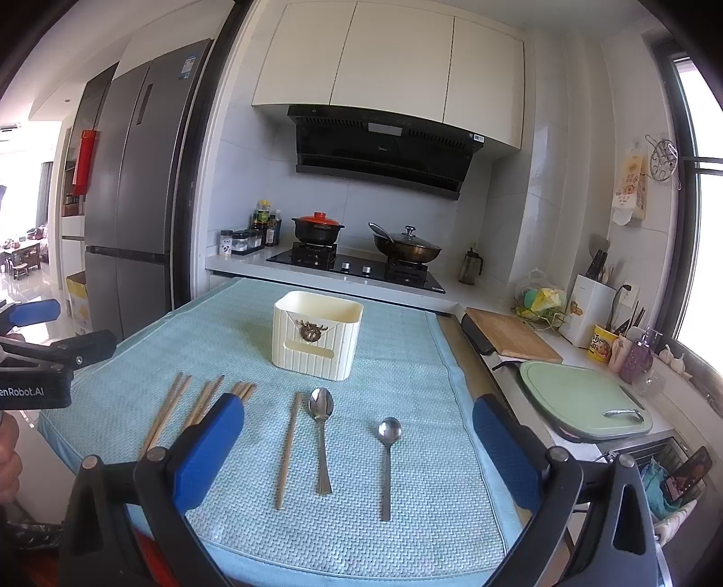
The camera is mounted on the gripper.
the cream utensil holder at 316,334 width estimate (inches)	6.2
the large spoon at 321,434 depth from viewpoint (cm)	38.3
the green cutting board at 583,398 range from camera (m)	0.426
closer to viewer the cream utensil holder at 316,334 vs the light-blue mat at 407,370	cream utensil holder
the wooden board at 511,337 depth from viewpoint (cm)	67.9
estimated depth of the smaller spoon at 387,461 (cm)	35.3
